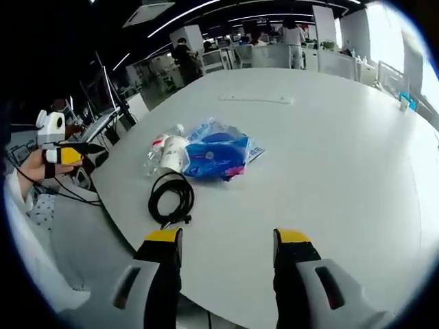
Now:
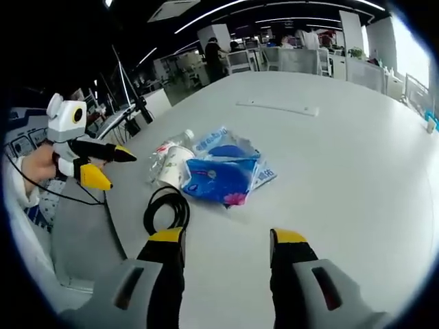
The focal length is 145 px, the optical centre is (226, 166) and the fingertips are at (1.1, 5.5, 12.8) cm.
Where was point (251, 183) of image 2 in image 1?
[246, 156]
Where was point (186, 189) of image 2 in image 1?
[188, 172]
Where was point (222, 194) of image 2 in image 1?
[222, 169]
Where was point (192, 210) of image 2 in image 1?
[195, 190]
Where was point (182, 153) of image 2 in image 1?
[179, 142]
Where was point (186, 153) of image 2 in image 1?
[183, 142]
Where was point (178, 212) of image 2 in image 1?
[182, 195]
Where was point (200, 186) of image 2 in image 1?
[200, 167]
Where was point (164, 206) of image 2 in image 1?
[167, 193]
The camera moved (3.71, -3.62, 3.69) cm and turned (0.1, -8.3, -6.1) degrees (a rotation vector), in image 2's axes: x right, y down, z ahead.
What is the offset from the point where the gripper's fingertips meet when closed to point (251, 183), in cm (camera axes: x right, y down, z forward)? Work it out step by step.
Same point in image 1: (246, 156)
Lens distortion: small
With the camera's turn undone = (246, 156) rotated by (-0.1, 8.3, 6.1) degrees = (269, 159)
Disparity in y = 159 - 183 = -24 px
Pixels from centre = 159 - 166 = -7 px
Depth = (focal length × move down - pixels from centre × move ahead) / disparity = (145 × (-3.62) - (-7) × 3.69) / (-24) = (-524.9 - (-25.83)) / (-24) = -499.07 / (-24) = 20.8 cm
Right of the camera = (x - centre x) × depth / focal length = (251 - 226) × 20.8 / 145 = 3.6 cm
Down from the camera = (y - centre y) × depth / focal length = (183 - 166) × 20.8 / 145 = 2.4 cm
From the fingertips = (right, down, depth) - fingertips = (3.6, 2.4, 20.8) - (1.1, 5.5, 12.8) = (2.5, -3.1, 8.0) cm
Between the fingers? no
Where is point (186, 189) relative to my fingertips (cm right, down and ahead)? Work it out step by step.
Same point in image 1: (188, 172)
Lens distortion: small
With the camera's turn undone = (188, 172) rotated by (-0.1, 8.3, 6.1) degrees = (209, 169)
Disparity in x = 209 - 186 = 23 px
Pixels from centre = 209 - 226 = -17 px
Depth = (focal length × move right - pixels from centre × move ahead) / disparity = (145 × 3.71 - (-17) × 3.69) / 23 = (537.95 - (-62.73)) / 23 = 600.68 / 23 = 26.1 cm
Right of the camera ≈ -7.4 cm
Down from the camera ≈ 4.2 cm
From the fingertips = (right, down, depth) - fingertips = (-7.4, 4.2, 26.1) - (1.1, 5.5, 12.8) = (-8.5, -1.3, 13.3) cm
Between the fingers? no
